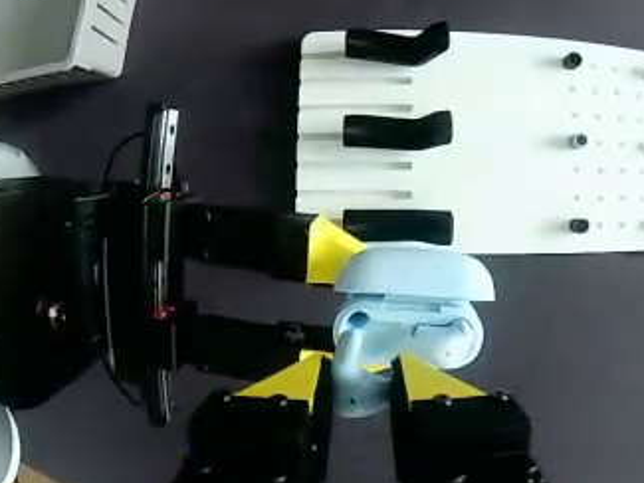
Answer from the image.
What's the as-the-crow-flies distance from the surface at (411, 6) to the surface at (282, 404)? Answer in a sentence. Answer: My estimate is 11.4 inches.
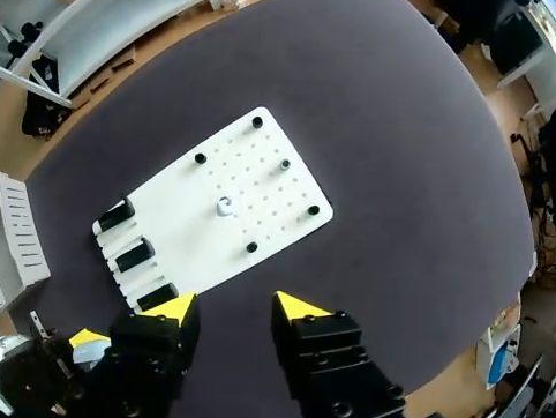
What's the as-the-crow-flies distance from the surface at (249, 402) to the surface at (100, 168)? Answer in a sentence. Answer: My estimate is 16.5 inches.
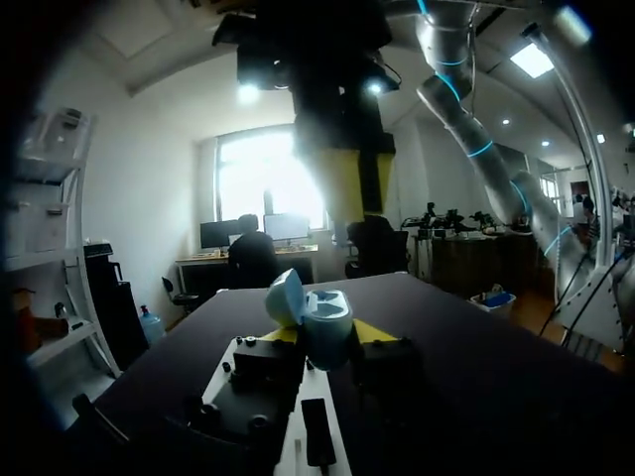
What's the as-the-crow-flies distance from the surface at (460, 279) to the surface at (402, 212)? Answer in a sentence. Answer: My estimate is 68.9 inches.
